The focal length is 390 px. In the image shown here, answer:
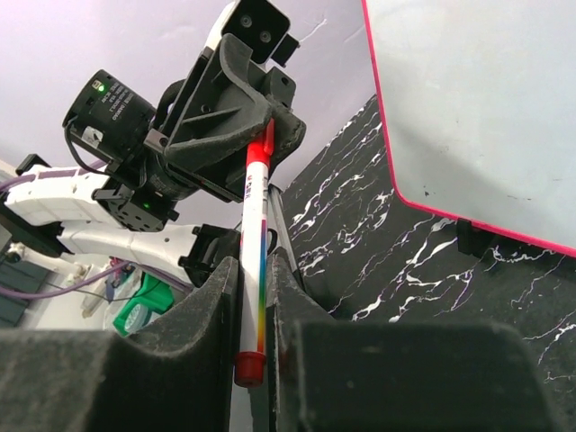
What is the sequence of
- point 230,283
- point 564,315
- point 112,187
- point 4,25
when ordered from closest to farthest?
1. point 230,283
2. point 564,315
3. point 112,187
4. point 4,25

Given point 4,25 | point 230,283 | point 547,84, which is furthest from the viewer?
point 4,25

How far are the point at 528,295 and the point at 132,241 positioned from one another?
0.435m

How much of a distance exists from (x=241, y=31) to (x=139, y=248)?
317 millimetres

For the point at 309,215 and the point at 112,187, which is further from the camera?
the point at 309,215

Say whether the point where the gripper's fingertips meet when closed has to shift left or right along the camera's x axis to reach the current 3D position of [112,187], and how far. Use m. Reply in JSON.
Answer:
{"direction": "left", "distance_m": 0.161}

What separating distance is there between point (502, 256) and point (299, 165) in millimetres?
501

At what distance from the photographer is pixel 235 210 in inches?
32.49

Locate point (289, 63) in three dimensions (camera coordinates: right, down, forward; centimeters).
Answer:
(0.1, -27.0, 69.2)

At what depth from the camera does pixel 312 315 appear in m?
0.087

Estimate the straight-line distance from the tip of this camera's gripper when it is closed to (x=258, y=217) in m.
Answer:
0.019

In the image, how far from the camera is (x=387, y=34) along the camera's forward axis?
1.145 feet

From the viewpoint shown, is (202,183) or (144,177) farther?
(144,177)

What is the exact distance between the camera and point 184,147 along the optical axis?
216 millimetres

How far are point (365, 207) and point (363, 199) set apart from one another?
0.019 metres

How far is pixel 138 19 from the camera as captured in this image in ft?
2.042

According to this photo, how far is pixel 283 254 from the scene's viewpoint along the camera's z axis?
62.0 centimetres

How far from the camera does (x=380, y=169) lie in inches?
21.53

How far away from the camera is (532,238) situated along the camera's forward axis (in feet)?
0.953

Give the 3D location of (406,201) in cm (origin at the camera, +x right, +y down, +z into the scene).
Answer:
(12.5, -1.6, 42.0)

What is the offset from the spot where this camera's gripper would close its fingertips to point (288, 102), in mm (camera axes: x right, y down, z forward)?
(14, -97, 118)

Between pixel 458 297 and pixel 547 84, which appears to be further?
pixel 458 297

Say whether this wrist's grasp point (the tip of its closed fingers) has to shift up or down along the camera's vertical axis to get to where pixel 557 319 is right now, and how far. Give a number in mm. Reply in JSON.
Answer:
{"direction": "down", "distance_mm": 54}

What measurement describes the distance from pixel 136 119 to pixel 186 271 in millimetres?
231

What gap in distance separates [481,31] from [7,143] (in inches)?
30.00

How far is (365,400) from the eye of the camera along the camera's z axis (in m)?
0.030

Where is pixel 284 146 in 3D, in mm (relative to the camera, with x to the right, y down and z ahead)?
(-2, -34, 190)
